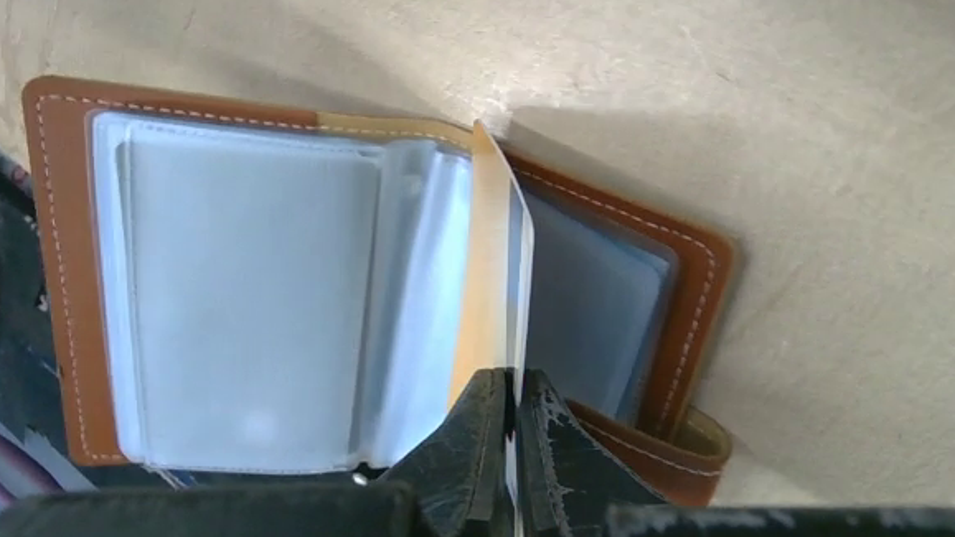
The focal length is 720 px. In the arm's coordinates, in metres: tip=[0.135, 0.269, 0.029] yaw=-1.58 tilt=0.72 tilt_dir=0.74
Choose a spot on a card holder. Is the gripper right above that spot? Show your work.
Card holder: at (272, 279)
Spot straight below the gripper: (568, 352)
Error right in the image ≈ -0.060 m
Error up in the image ≈ 0.016 m
Image right, in the arm's axes = (cos(yaw), sin(yaw)) = (cos(-1.58), sin(-1.58)) = (-0.009, -1.000)
Image up, in the arm's axes = (-sin(yaw), cos(yaw)) = (1.000, -0.009)
Move = error right · image right + error up · image up = -0.060 · (-0.009, -1.000) + 0.016 · (1.000, -0.009) = (0.017, 0.060) m
Goal = tip + move = (0.135, 0.269) + (0.017, 0.060) = (0.152, 0.329) m
Distance to move = √(0.017² + 0.060²) = 0.062 m
Lined up (within 0.02 m)? 0.062 ≥ 0.02, so no
